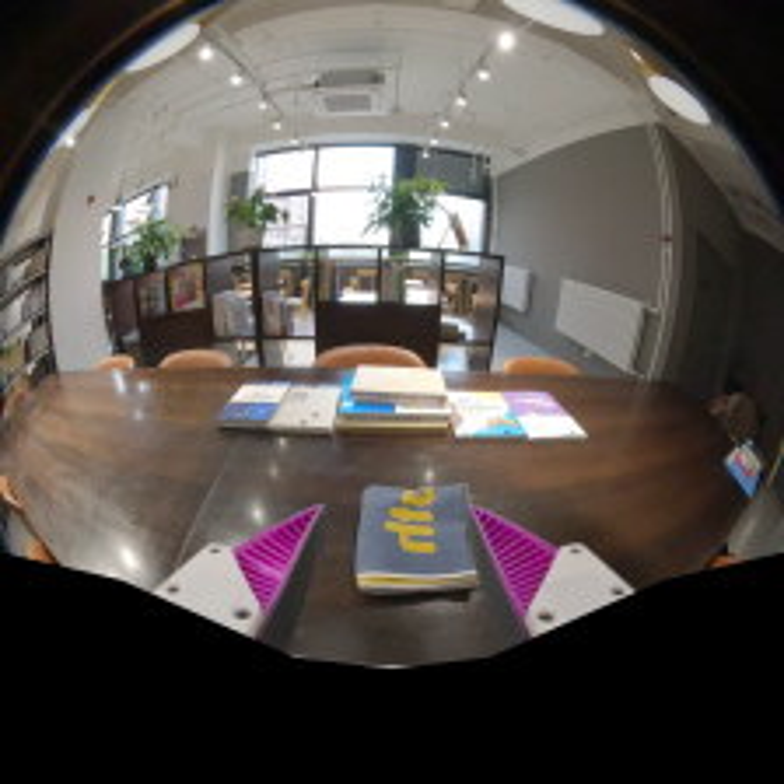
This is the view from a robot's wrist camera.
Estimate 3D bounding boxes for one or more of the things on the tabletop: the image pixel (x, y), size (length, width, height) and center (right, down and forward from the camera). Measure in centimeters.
dark gray book: [407, 540], [16.8, 16.7, 5.1], [3.5, 21.8, 41.1] cm

